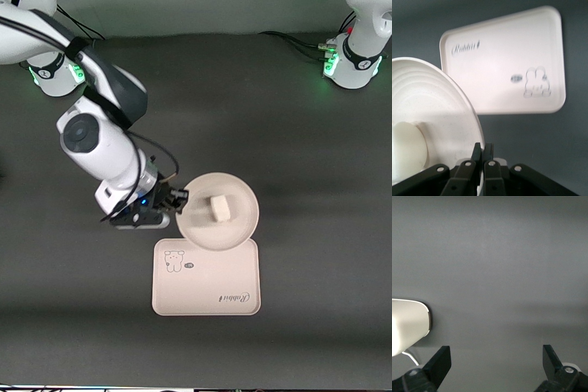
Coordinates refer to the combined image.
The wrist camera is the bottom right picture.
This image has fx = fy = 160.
Query: How far are the tips of the gripper jaws from the white toaster at <399, 326>?
(A) 102 millimetres (B) 53 millimetres (C) 199 millimetres (D) 386 millimetres
Result: (D)
